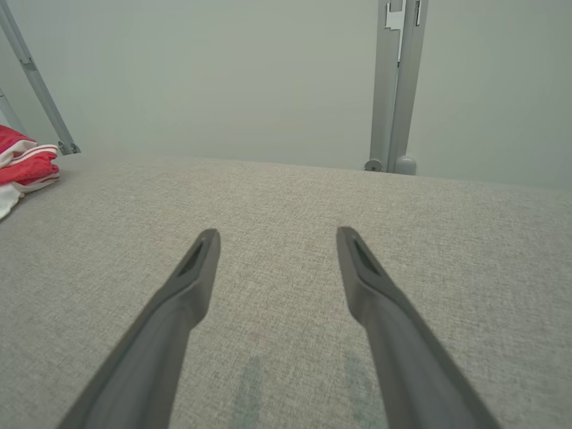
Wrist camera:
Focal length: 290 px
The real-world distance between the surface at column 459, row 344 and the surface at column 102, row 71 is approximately 0.93 meters.
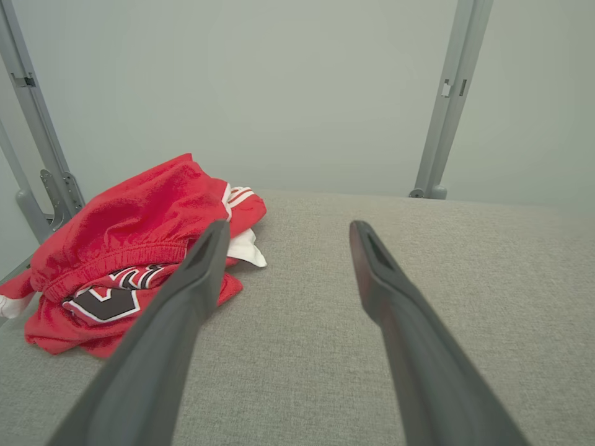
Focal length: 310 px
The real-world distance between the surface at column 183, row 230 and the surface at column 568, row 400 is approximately 0.33 meters.
